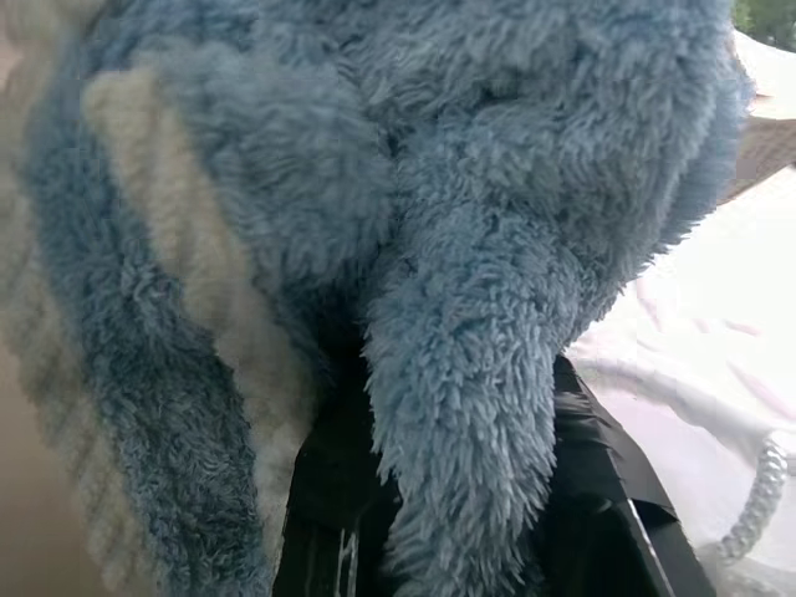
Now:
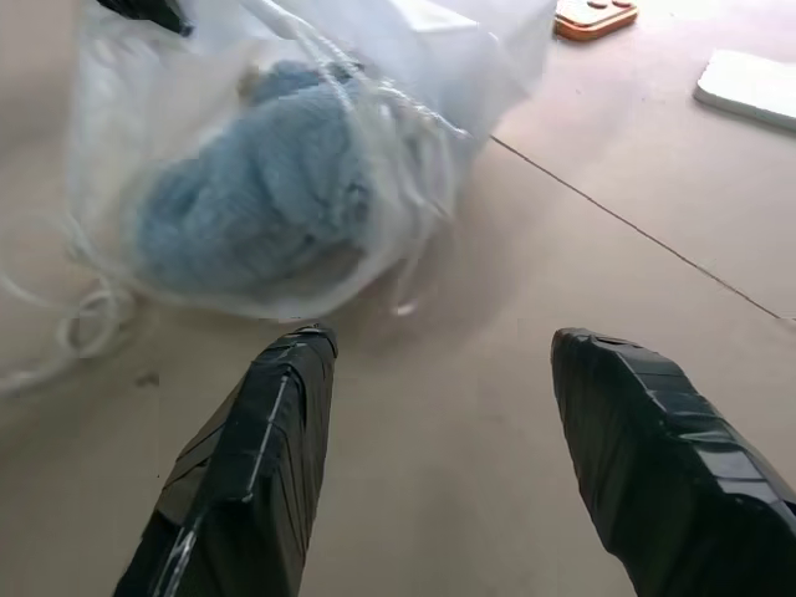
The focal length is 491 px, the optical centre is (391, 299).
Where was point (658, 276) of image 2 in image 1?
out of view
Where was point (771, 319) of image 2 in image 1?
out of view
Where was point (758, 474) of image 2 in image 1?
on the gripper
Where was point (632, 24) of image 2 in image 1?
out of view
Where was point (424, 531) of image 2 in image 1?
out of view
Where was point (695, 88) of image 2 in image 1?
out of view
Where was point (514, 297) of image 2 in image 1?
out of view
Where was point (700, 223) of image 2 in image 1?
out of view
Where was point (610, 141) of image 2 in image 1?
out of view
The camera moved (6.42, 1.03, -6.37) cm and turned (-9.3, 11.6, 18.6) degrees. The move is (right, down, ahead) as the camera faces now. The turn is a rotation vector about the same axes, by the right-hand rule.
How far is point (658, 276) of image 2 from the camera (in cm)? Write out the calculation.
Same point in image 1: out of view, so can't triangulate
Depth by eye ≈ 20.2 cm
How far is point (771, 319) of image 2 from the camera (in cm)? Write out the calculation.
Same point in image 1: out of view, so can't triangulate
Depth by eye ≈ 18.9 cm
